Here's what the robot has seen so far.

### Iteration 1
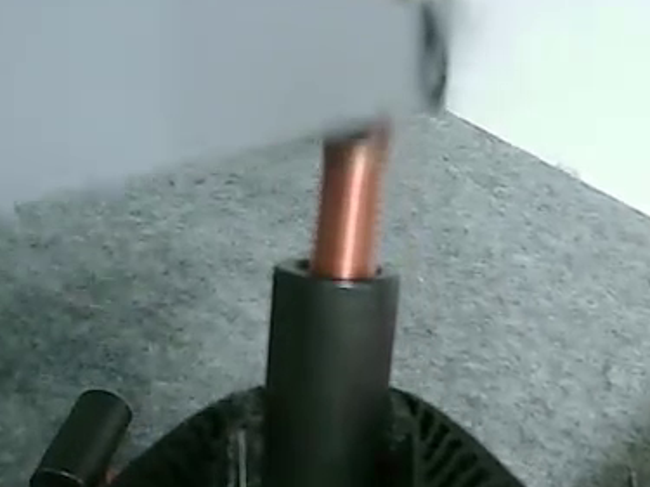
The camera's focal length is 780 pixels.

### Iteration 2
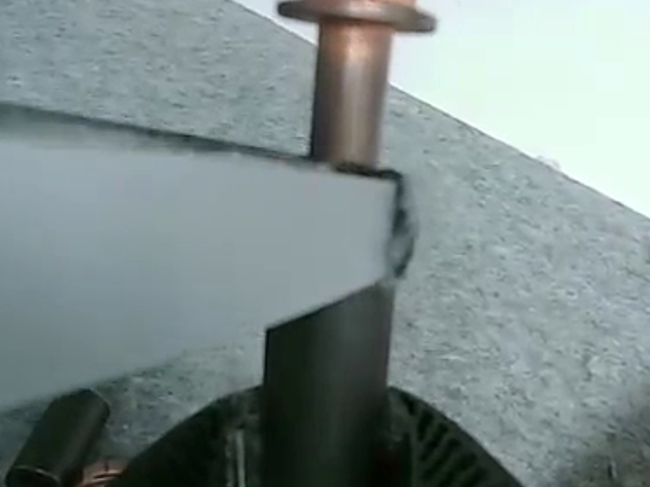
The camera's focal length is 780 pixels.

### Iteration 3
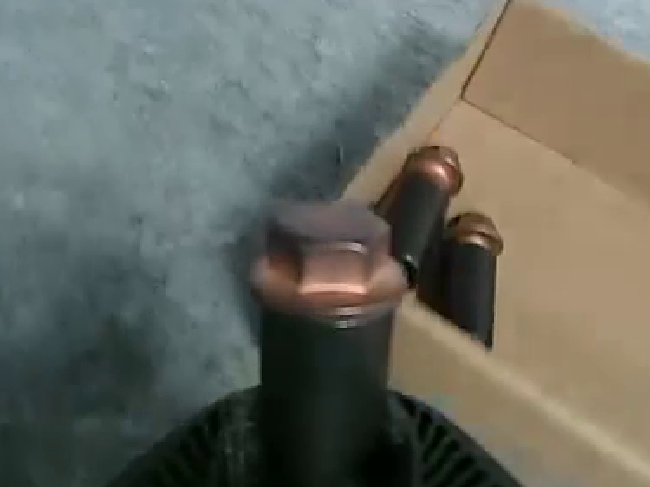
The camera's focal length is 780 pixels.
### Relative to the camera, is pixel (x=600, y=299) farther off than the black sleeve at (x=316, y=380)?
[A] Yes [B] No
[A] Yes

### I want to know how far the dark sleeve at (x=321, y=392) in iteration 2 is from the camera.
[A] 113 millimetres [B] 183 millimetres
[A] 113 millimetres

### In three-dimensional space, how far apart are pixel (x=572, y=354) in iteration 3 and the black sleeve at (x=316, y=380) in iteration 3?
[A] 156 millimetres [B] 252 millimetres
[A] 156 millimetres

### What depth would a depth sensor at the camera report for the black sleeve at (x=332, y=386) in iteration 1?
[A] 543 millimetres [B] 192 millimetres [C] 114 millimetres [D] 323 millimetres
[C] 114 millimetres

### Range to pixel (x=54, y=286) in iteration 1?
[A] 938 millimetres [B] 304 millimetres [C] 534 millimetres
[B] 304 millimetres

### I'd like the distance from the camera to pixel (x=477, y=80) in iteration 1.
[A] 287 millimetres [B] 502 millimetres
[B] 502 millimetres

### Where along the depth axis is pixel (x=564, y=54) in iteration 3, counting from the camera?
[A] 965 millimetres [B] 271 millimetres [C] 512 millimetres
[B] 271 millimetres

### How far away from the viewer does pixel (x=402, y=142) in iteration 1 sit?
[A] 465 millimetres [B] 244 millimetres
[A] 465 millimetres

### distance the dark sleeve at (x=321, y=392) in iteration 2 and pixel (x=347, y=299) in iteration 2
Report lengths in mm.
14 millimetres

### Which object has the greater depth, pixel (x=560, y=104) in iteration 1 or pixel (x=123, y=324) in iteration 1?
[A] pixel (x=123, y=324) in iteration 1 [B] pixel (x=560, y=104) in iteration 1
[B] pixel (x=560, y=104) in iteration 1

